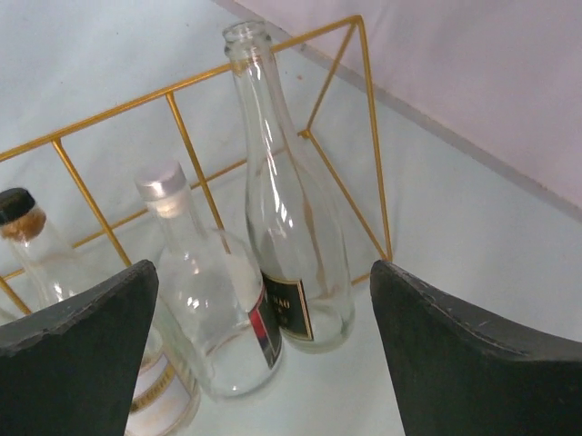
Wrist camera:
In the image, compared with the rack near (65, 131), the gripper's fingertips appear lower.
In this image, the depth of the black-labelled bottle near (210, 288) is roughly 0.314 m.
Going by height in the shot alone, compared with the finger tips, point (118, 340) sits lower.
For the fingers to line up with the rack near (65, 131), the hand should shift 0.135 m to the left.
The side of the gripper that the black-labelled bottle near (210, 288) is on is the left.
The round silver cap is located 0.135 m from the end effector's fingertips.
